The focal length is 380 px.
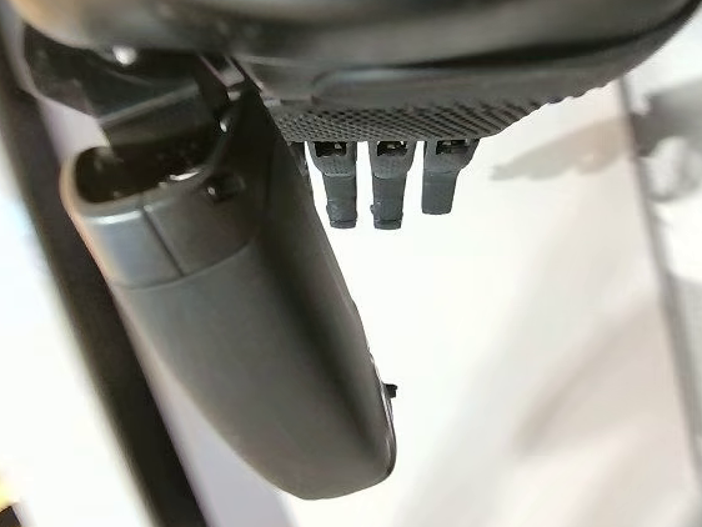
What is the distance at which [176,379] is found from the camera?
0.062 metres

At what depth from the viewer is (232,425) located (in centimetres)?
6.5

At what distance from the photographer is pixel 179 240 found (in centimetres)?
5.0

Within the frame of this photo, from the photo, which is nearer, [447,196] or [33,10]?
[33,10]

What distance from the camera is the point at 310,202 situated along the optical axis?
0.211ft

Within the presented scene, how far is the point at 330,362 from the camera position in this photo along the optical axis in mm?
65

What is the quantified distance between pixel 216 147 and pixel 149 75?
0.012 metres

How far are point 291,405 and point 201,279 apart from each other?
27 millimetres

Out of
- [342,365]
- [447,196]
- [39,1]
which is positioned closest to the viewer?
[39,1]

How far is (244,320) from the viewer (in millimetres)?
56

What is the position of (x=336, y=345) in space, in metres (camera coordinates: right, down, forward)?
(-0.003, 0.014, 0.065)

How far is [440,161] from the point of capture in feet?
0.493

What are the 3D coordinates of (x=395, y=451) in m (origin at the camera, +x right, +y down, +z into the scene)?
(0.010, 0.043, 0.085)

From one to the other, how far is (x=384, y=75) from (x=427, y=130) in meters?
0.040

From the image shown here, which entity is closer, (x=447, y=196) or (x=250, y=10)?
(x=250, y=10)

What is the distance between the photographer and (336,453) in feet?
0.233

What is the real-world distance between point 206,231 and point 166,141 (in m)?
0.015

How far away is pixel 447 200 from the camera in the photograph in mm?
182

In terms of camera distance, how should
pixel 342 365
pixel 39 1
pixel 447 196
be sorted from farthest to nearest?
pixel 447 196
pixel 342 365
pixel 39 1

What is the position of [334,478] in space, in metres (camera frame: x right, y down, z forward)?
(-0.003, 0.044, 0.075)

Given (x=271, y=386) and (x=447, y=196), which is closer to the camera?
(x=271, y=386)

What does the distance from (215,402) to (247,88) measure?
5.0cm
